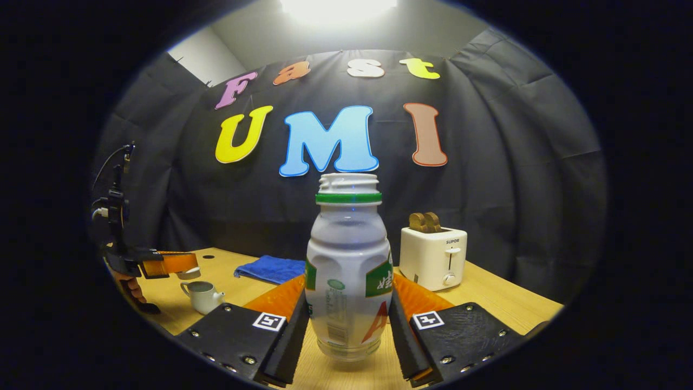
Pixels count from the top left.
In the depth comparison of the uncapped bottle at <347, 270> and point <462, 197>, the closer one is the uncapped bottle at <347, 270>.
The camera sees point <470, 257> at a depth of 0.496 metres.
Between point <304, 192> and point <363, 279>, the lens is nearest to point <363, 279>.
